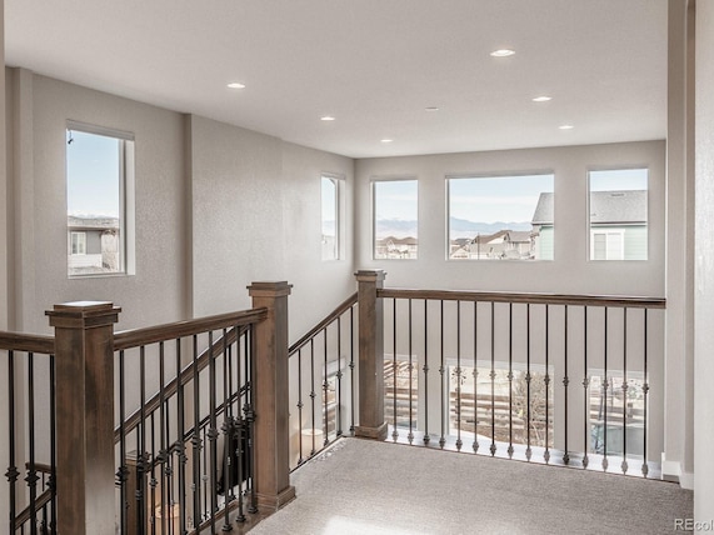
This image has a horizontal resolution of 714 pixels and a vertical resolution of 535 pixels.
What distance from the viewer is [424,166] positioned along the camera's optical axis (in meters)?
9.32

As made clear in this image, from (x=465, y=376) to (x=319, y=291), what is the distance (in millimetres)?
2496

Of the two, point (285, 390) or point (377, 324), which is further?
point (377, 324)

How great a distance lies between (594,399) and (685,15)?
6444 millimetres

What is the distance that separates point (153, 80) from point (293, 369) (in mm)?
4126

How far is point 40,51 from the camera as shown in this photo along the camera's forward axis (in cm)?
424

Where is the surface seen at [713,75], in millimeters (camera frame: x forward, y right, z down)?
(1319, 724, -390)

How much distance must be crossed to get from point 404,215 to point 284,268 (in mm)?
2458

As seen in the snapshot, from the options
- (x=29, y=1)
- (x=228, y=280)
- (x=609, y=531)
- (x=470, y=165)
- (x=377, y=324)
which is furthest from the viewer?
(x=470, y=165)

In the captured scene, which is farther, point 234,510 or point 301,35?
point 301,35

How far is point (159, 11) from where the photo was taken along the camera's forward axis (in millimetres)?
3544

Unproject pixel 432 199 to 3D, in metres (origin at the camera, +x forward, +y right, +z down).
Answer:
(9.29, 1.07, -0.98)

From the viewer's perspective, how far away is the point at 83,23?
12.1 ft

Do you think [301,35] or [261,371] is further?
[301,35]

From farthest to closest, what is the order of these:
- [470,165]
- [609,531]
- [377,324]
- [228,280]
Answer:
[470,165]
[228,280]
[377,324]
[609,531]

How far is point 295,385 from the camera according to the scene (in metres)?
8.23

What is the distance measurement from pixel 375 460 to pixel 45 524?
5.71ft

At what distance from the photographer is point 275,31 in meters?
3.86

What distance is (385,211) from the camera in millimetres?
9759

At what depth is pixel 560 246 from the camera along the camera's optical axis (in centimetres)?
857

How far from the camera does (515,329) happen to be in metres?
8.84

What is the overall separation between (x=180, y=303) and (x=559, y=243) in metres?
5.00

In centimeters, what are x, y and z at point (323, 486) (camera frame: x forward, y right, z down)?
(338, -18, 114)
